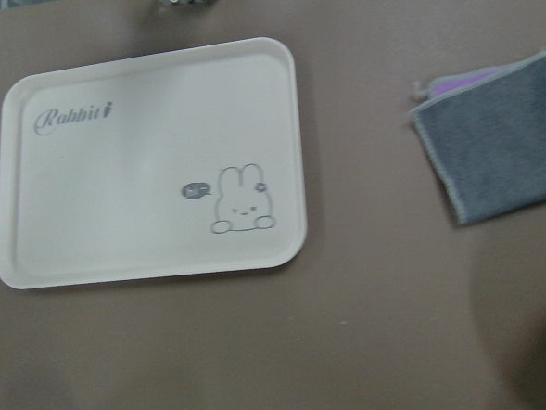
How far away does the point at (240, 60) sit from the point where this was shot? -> about 16.9 inches
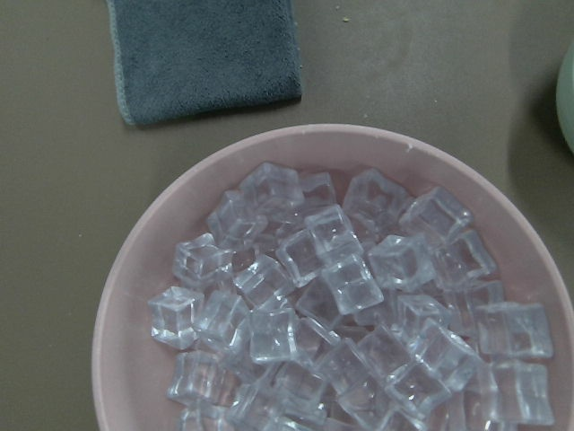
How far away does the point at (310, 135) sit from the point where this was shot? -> about 7.1 inches
